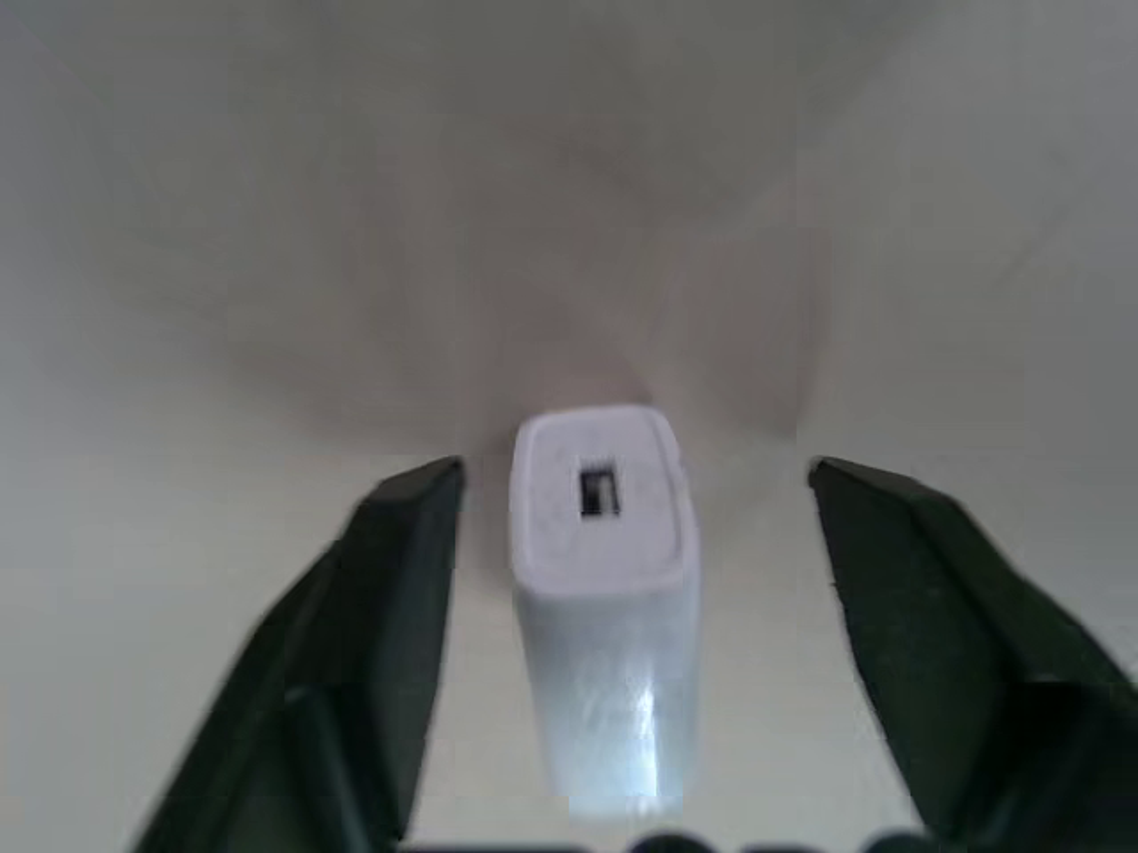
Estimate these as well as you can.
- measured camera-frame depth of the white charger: 8.6 centimeters.
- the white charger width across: 2.2 centimeters.
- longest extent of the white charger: 6.0 centimeters.
